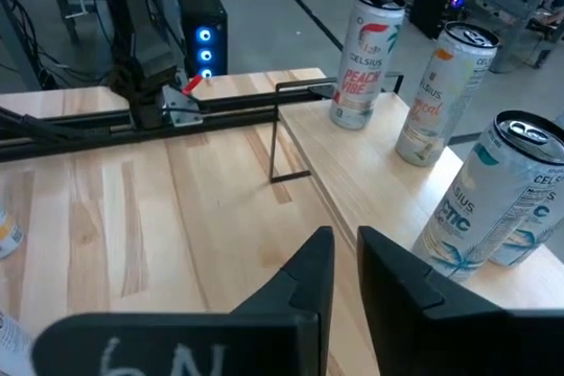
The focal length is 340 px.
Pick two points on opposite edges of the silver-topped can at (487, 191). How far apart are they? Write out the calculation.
Real size ≈ 5.5 cm
Edges: (459, 171), (523, 217)
Apparent size = √((523 - 459)² + (217 - 171)²) = 79 px
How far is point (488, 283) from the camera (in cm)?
31.9
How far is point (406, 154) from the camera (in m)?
0.417
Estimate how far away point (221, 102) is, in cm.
66.9
